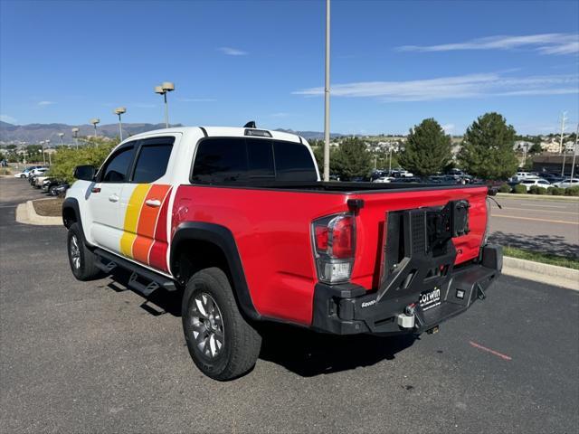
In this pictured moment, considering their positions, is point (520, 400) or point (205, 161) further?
point (205, 161)

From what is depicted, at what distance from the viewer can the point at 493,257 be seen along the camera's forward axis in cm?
370

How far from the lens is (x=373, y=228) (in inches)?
102

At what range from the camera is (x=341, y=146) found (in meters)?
54.2

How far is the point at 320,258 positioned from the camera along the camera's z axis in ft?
8.20

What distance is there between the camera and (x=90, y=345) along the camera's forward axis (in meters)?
4.01

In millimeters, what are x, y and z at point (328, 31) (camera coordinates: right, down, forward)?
(1057, -4992, 11625)

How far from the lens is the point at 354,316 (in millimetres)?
2475

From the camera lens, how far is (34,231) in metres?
11.1

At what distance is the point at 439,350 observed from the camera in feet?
12.9

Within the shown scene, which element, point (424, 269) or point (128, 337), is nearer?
point (424, 269)

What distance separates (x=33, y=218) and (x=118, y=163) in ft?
33.9

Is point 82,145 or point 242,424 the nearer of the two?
point 242,424

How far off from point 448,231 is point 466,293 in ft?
2.35

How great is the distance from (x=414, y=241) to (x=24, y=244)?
9137 millimetres

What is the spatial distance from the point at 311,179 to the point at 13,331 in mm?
3476

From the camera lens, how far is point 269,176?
449 centimetres

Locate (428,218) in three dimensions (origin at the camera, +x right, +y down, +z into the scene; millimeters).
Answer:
(897, 9, 2795)

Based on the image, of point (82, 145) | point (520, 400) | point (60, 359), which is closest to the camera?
point (520, 400)

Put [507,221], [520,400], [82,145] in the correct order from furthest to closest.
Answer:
1. [82,145]
2. [507,221]
3. [520,400]

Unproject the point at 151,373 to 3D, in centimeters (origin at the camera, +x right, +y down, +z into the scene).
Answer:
(-111, 126, 348)

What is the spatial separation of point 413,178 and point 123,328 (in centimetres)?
5044

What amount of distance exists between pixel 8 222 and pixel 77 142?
44.0 ft
